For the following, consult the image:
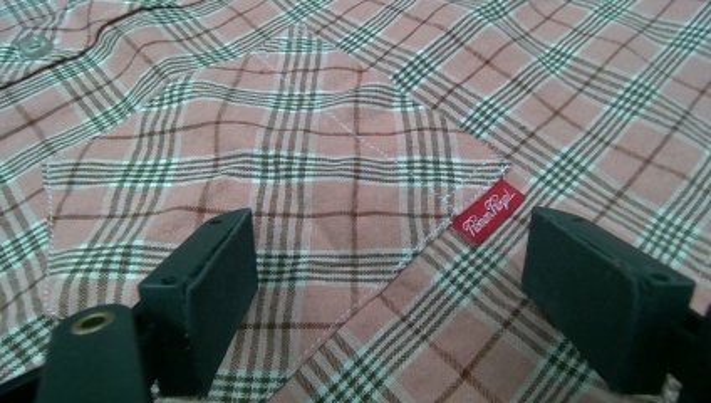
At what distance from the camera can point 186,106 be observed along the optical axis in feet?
0.418

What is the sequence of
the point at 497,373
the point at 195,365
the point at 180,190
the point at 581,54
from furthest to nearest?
1. the point at 581,54
2. the point at 180,190
3. the point at 497,373
4. the point at 195,365

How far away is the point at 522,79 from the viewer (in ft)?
0.443

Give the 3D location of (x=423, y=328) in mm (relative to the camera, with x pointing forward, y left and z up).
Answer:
(94, -18, -33)

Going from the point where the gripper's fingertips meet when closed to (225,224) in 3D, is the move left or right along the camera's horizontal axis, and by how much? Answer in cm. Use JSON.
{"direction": "left", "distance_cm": 3.7}

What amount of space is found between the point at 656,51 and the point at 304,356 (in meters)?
0.172

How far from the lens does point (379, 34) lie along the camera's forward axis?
14.9cm

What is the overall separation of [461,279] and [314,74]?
0.091m

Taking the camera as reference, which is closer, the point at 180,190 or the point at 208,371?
the point at 208,371

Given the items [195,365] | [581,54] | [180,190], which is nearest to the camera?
[195,365]

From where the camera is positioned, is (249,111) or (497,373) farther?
(249,111)

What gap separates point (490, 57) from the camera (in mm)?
139

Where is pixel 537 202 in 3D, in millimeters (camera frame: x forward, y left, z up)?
(111, -56, 0)

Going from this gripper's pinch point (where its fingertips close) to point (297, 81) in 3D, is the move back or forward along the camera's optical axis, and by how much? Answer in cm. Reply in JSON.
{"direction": "forward", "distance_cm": 2.4}

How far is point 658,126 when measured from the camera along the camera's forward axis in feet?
0.405

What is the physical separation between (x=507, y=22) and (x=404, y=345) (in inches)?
5.30

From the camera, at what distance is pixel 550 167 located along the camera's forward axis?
0.117 metres

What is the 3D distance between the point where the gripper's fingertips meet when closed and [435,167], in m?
0.024

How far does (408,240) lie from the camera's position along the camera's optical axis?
0.104 m

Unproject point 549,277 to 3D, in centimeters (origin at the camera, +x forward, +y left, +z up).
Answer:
(7.8, -4.2, -1.6)

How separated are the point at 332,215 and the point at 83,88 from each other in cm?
11.2

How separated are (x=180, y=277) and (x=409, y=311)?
2.30 inches

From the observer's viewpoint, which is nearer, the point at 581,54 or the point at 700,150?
the point at 700,150

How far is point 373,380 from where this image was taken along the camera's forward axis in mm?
88

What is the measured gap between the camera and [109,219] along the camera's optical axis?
4.32 inches

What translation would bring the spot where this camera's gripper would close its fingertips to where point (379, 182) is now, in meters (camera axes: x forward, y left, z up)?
(0.000, 0.001, 0.012)
